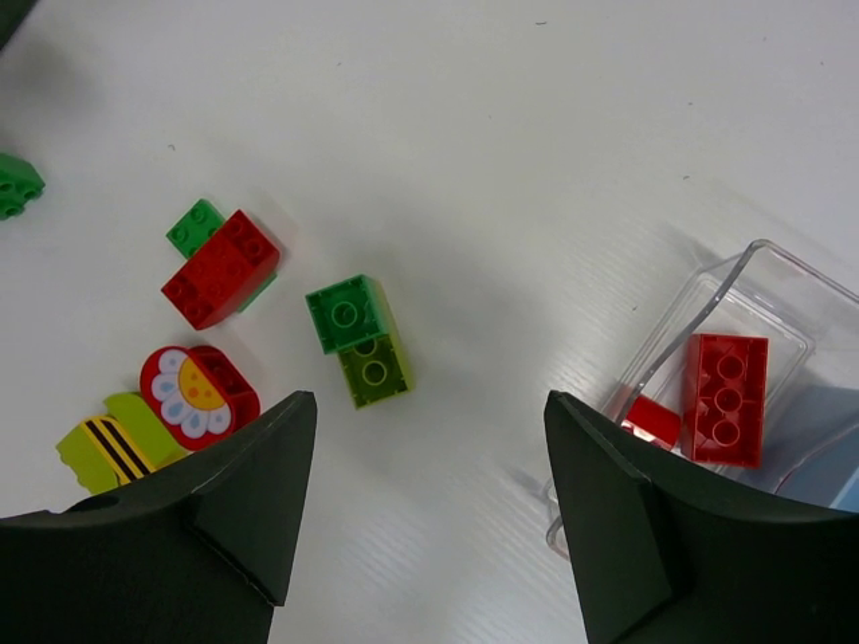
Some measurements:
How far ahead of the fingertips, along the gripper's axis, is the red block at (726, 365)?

approximately 7.4cm

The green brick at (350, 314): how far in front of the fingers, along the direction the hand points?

approximately 10.1cm

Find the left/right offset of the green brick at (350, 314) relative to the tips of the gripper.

left 4.1cm

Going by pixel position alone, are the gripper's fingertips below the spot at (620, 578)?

no

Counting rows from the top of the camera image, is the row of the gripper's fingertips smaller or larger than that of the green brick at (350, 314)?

larger

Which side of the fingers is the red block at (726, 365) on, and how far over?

right 14.6cm

